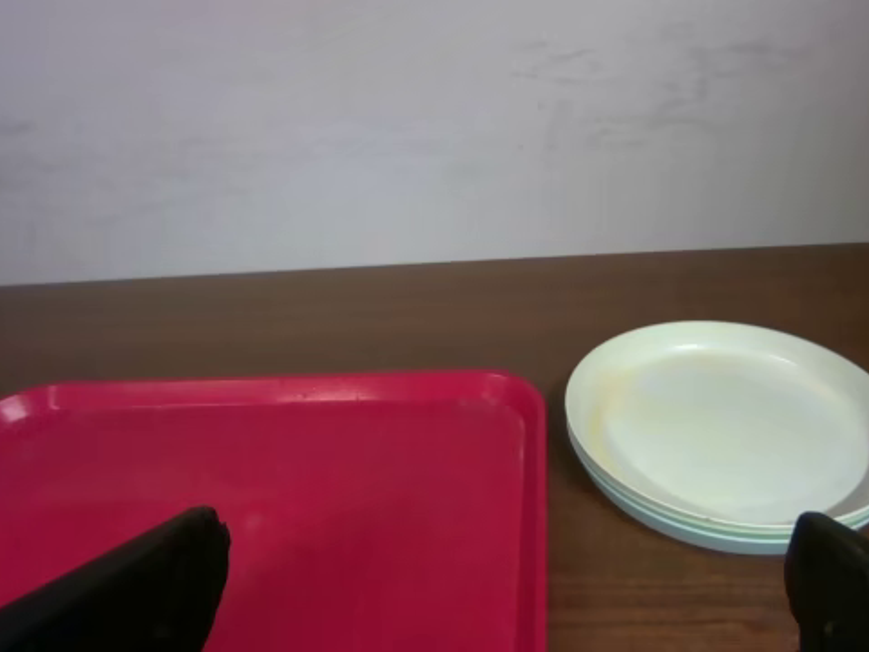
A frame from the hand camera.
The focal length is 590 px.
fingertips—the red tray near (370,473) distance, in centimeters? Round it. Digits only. 28
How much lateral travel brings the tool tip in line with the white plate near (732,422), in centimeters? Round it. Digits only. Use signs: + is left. -14
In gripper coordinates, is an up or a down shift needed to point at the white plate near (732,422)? down
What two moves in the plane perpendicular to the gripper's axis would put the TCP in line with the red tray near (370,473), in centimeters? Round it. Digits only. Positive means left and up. [8, -16]
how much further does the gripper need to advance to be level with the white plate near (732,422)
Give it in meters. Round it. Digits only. 0.23
